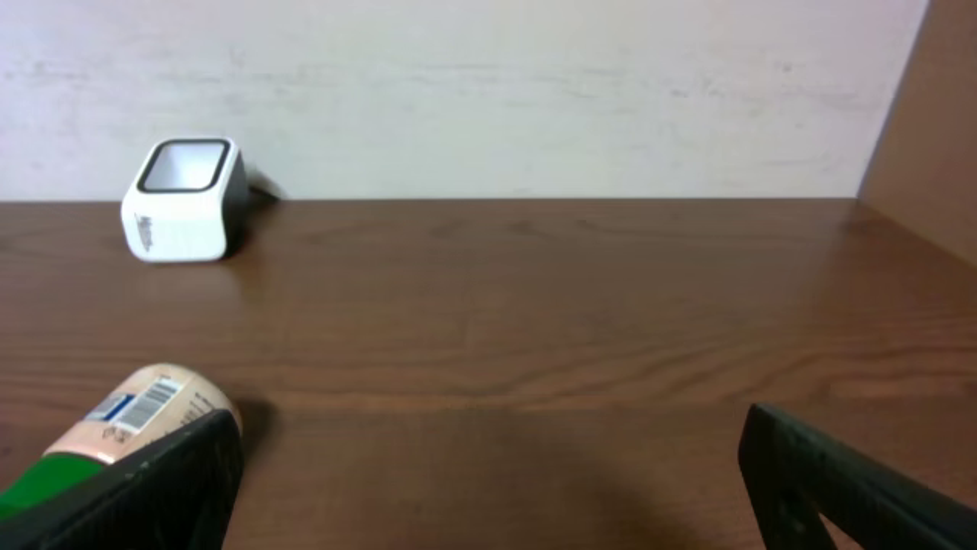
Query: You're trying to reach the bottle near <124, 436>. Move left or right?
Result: left
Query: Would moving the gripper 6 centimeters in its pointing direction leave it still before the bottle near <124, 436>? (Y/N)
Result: Y
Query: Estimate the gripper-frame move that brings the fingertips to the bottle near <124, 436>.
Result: left: 15.7 centimeters / down: 8.2 centimeters / forward: 9.2 centimeters
